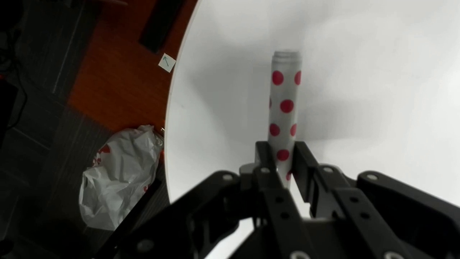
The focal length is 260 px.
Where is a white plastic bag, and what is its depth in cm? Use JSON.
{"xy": [119, 178], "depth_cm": 85.2}
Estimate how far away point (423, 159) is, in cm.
20.1
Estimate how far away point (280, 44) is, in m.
0.180
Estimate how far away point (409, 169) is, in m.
0.205
